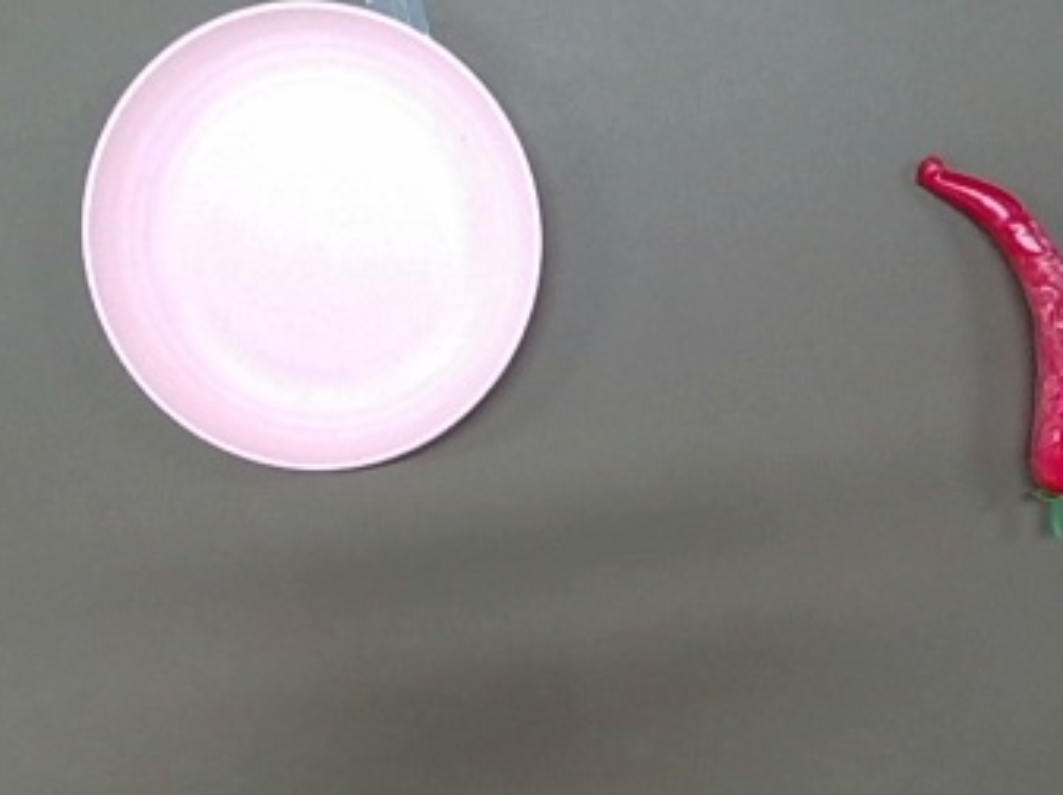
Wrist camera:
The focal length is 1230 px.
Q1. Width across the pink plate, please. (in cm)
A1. 19.6 cm

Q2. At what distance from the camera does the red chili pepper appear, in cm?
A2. 53.7 cm

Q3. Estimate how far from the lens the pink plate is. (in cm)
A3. 53.3 cm

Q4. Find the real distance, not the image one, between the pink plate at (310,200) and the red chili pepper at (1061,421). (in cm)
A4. 34.4 cm

